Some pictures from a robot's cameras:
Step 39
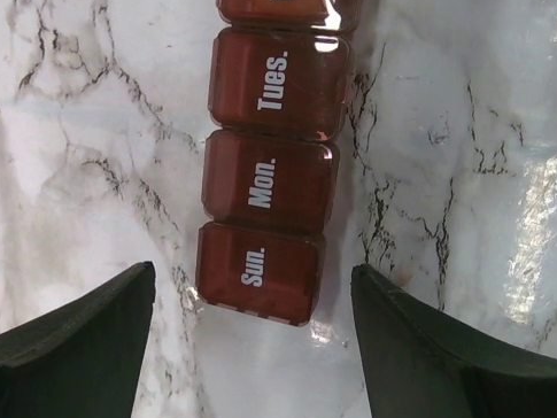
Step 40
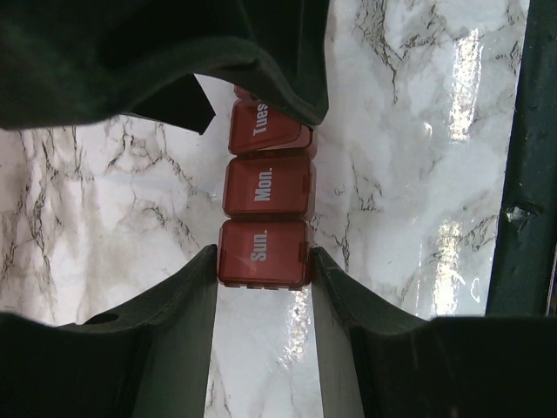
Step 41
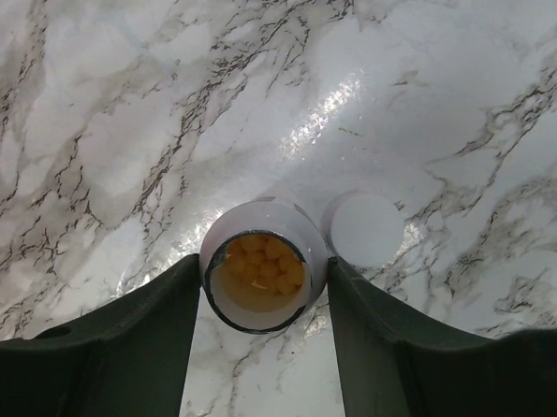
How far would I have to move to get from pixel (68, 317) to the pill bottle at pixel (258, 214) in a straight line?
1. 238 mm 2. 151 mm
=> 2
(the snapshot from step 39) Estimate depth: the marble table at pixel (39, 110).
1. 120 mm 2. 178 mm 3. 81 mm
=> 2
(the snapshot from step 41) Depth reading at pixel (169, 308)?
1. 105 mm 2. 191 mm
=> 1
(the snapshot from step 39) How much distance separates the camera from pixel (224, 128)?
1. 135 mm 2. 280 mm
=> 1
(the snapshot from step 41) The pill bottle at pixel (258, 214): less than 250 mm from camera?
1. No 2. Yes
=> 2
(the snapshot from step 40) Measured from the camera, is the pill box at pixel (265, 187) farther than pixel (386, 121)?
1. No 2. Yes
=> 1
